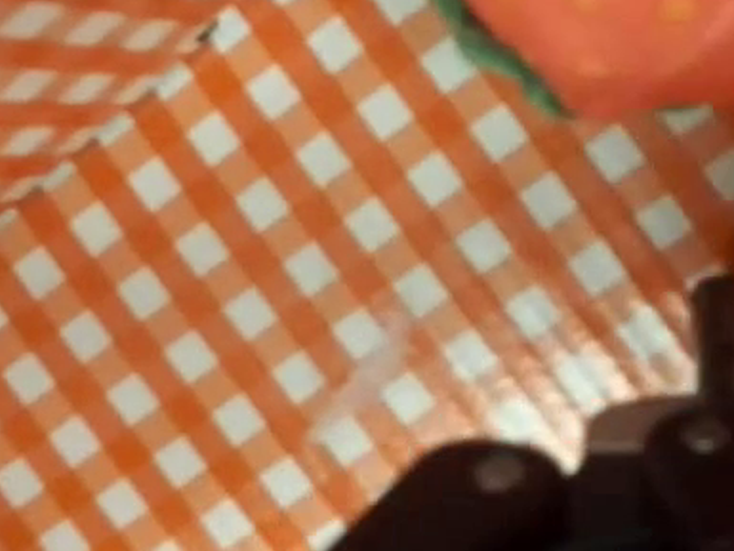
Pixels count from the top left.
### What's the depth of the surface at (586,231) in this frame?
Options: 248 mm | 174 mm
174 mm

### Who is nearer to the camera, the surface at (201,132) or the surface at (550,471)?
Options: the surface at (550,471) | the surface at (201,132)
the surface at (550,471)

### From the camera, how far is the surface at (286,88)?
Options: 93 mm | 182 mm
182 mm

### From this vantage point, how far off is the surface at (447,302)?
Options: 83 mm | 183 mm
183 mm

### What's the distance to the surface at (489,296) from the camera position?
Options: 750 mm | 89 mm | 181 mm | 368 mm
181 mm

### What's the depth of the surface at (612,227) in this frame?
Options: 173 mm | 71 mm | 111 mm
173 mm

